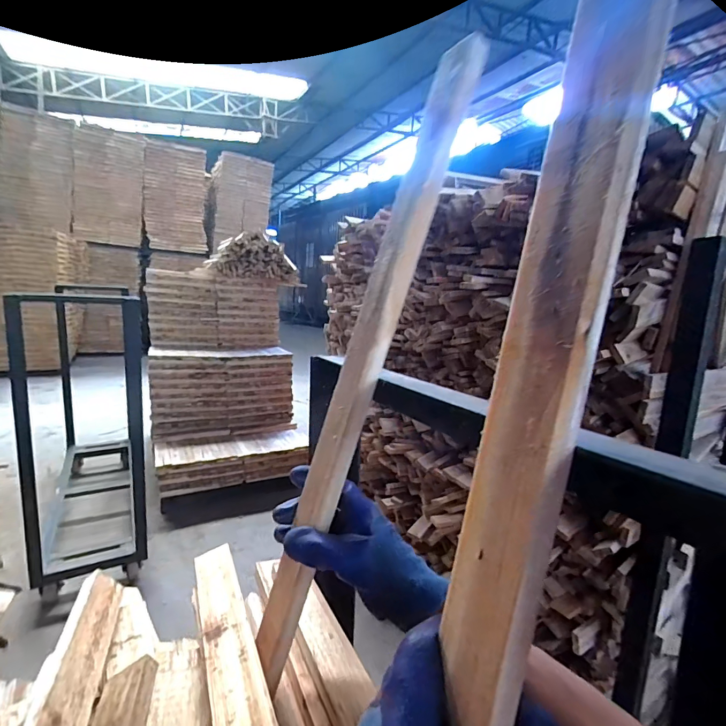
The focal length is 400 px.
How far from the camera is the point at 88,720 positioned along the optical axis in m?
0.33

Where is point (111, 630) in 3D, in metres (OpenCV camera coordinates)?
(-0.255, 0.271, 0.404)

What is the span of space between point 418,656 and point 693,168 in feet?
2.90

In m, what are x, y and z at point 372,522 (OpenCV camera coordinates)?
(0.008, 0.138, 0.347)

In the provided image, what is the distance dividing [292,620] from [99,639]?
0.643 ft

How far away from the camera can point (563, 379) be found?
0.18 m

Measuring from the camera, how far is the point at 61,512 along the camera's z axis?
2192 mm

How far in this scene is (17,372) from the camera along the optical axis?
142.3 cm

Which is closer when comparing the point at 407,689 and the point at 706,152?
the point at 407,689

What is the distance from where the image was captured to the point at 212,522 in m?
2.21

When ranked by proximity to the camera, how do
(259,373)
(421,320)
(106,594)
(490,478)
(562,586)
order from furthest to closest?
(259,373), (421,320), (562,586), (106,594), (490,478)

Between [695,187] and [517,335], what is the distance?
78.4 cm

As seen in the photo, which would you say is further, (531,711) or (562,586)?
(562,586)

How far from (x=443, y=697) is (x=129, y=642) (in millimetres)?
372

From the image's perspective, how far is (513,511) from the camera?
0.18 meters

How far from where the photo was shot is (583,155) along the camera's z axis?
188mm

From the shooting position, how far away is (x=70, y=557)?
172.6cm

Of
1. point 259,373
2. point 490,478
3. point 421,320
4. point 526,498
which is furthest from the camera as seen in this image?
point 259,373

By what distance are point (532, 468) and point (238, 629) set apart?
334mm

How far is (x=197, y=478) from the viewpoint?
94.68 inches

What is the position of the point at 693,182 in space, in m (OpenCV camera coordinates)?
(0.587, -0.321, 0.711)

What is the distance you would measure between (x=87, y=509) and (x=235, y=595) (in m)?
2.47
